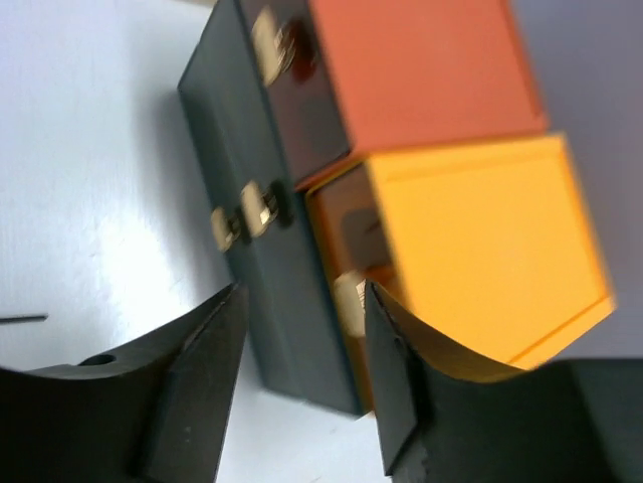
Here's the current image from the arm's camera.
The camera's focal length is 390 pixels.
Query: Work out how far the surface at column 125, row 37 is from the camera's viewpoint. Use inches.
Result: Roughly 15 in
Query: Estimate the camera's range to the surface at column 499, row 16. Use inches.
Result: Roughly 13 in
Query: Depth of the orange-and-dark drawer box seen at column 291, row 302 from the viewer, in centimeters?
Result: Roughly 31 cm
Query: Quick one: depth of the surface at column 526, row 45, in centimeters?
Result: Roughly 43 cm
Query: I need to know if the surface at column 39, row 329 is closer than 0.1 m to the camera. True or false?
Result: False
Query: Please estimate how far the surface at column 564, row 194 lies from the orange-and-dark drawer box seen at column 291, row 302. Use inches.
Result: Roughly 10 in
